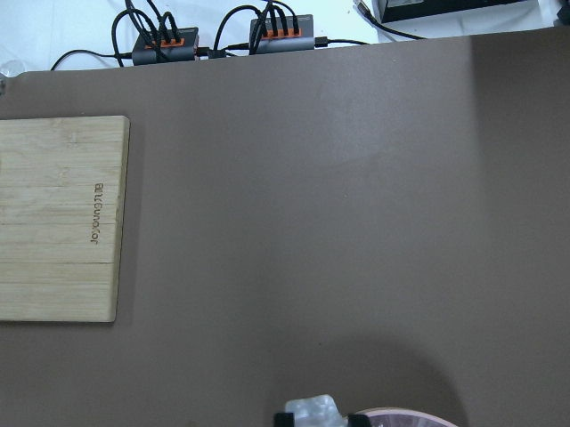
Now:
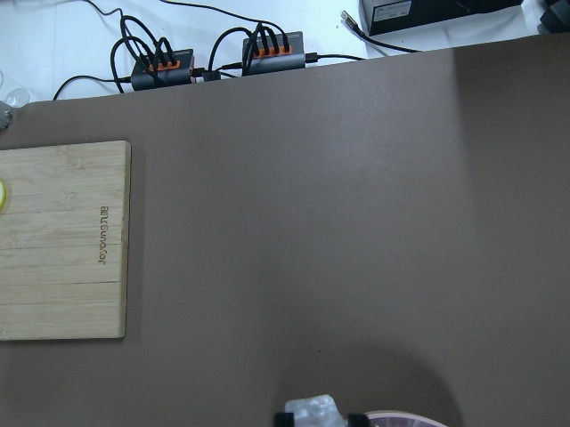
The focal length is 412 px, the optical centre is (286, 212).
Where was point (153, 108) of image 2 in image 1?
[155, 84]
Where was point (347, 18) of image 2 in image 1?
[360, 3]
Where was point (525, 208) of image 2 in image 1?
[539, 204]
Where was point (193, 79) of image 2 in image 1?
[197, 58]
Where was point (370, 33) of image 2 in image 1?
[383, 20]
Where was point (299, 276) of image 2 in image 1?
[302, 264]
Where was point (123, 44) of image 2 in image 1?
[125, 17]
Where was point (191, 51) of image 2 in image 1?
[195, 29]
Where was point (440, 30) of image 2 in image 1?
[455, 21]
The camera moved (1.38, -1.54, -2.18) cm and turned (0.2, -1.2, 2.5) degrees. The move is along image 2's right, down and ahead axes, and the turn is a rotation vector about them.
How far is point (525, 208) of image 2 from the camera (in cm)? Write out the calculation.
Same point in image 1: (539, 204)
Lens distortion: small
With the camera's turn undone = (539, 204) rotated by (-0.2, 1.2, -2.5) degrees = (550, 194)
Shift in x = 550 - 525 = 25 px
Pixels from centre = 550 - 286 = 264 px
Depth = (focal length × move right - pixels from centre × move ahead) / shift = (412 × 1.38 - 264 × (-2.18)) / 25 = (568.56 - (-575.52)) / 25 = 1144.08 / 25 = 45.8 cm
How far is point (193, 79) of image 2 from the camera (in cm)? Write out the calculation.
Same point in image 1: (197, 58)
Lens distortion: small
With the camera's turn undone = (197, 58) rotated by (-0.2, 1.2, -2.5) degrees = (200, 64)
Shift in y = 64 - 79 = -15 px
Pixels from centre = 64 - 212 = -148 px
Depth = (focal length × move down - pixels from centre × move ahead) / shift = (412 × (-1.54) - (-148) × (-2.18)) / (-15) = (-634.48 - 322.64) / (-15) = -957.12 / (-15) = 63.8 cm
